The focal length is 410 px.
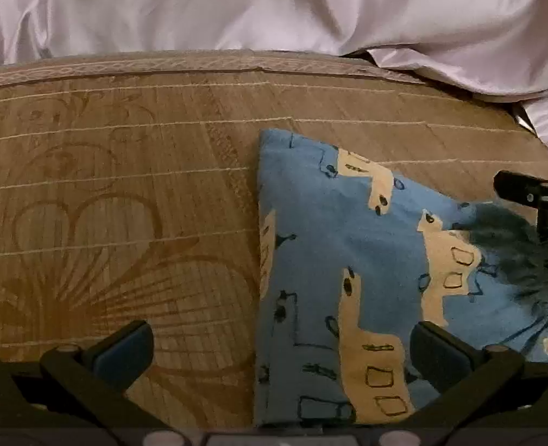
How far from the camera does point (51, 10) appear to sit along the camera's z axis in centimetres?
34.0

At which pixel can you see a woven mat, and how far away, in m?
[61,203], 0.241 m

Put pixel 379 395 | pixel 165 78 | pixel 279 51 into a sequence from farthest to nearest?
pixel 279 51, pixel 165 78, pixel 379 395

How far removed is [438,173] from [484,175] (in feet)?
0.209

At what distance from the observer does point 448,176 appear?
1.115ft

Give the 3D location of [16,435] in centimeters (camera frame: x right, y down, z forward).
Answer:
(-4.5, 3.6, 5.2)

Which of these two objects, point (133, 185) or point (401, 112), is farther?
point (401, 112)

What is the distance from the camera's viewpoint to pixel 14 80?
0.333m

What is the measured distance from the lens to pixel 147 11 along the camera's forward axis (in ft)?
1.270

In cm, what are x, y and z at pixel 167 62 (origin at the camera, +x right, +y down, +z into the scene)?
(-11.2, -16.7, 39.1)

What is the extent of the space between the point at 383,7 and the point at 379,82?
94 mm

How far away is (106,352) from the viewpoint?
0.333ft

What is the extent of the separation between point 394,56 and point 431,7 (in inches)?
3.37

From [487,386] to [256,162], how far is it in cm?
25.2

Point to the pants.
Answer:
[365,263]

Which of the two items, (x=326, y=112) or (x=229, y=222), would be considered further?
(x=326, y=112)

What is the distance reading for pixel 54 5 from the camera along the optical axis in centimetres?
33.8

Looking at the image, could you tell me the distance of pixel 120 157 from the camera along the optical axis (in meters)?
0.282

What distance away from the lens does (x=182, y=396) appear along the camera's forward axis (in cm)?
17.4
